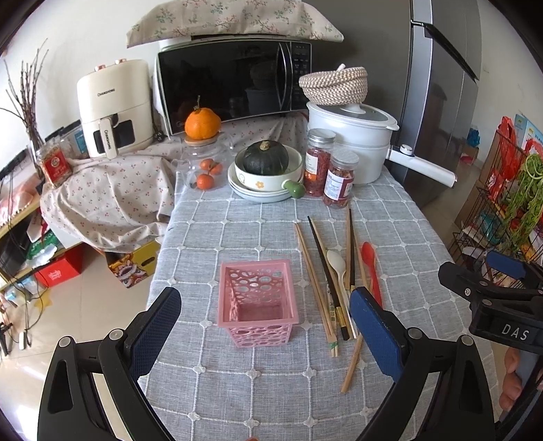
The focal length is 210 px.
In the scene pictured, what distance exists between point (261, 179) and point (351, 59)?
0.61m

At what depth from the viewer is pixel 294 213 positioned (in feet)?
1.45

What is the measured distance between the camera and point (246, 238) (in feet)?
1.28

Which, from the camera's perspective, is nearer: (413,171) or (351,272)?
(351,272)

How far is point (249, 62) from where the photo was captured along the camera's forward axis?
469mm

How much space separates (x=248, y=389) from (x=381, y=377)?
0.18 metres

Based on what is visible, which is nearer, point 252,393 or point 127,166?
point 252,393

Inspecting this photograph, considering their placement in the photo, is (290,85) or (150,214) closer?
(290,85)

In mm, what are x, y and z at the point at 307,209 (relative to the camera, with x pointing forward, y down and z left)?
(452, -23, -78)

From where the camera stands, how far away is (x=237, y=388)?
20.2 centimetres

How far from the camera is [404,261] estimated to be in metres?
0.34

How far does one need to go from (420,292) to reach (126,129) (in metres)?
0.79

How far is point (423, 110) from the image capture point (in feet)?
1.44

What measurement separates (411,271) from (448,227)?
0.92 meters

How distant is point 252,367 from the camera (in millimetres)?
224

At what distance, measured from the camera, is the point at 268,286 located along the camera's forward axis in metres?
0.26

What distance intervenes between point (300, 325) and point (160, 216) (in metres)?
0.55

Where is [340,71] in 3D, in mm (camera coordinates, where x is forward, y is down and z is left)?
(364, -328, -151)

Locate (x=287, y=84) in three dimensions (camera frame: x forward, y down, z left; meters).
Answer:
(0.554, -0.419, -0.051)

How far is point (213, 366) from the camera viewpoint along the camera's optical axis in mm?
223

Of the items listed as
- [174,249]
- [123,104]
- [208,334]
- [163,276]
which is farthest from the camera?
[123,104]

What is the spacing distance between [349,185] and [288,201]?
0.447 ft

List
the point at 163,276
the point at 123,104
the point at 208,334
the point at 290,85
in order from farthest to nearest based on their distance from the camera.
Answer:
the point at 290,85 → the point at 123,104 → the point at 163,276 → the point at 208,334
